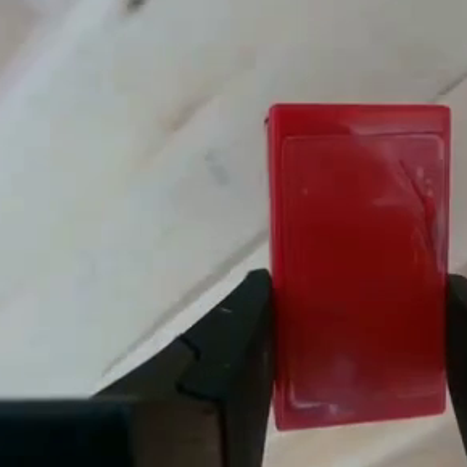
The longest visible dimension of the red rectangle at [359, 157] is 6cm.
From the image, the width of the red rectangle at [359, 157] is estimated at 3cm.
